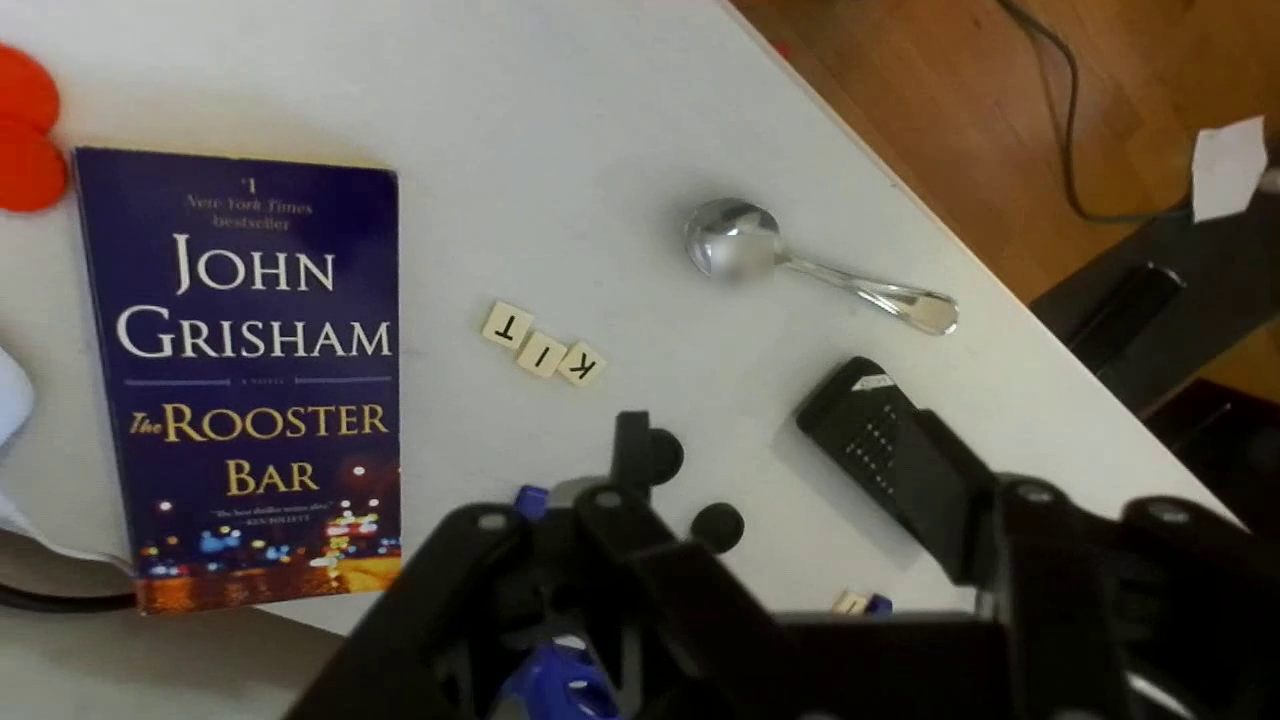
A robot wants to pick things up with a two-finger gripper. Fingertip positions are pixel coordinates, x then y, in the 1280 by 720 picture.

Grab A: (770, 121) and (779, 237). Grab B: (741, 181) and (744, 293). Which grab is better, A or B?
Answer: B

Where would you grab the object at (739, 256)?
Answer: [[731, 180], [738, 295]]

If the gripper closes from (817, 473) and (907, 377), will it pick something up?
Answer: Yes

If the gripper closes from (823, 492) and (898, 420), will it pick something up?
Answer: Yes

